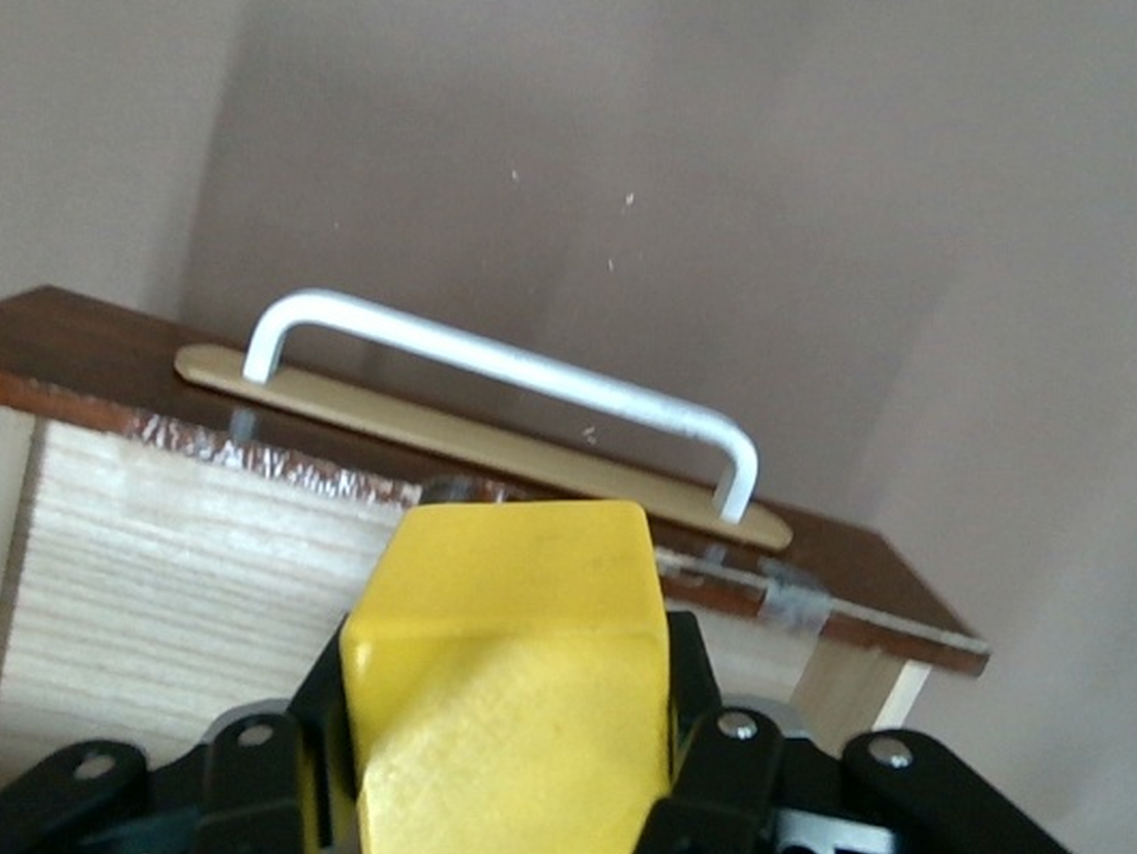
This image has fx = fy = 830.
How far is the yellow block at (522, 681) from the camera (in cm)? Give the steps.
Real span ≈ 4.9 cm
Edges: (346, 681), (668, 681)
Span in the image = 668 - 346 = 322 px
Depth = focal length · real span / span in the image = 830 · 4.9 / 322 = 12.6 cm
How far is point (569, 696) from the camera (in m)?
0.127
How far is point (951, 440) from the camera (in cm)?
44.9
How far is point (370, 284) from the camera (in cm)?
39.9
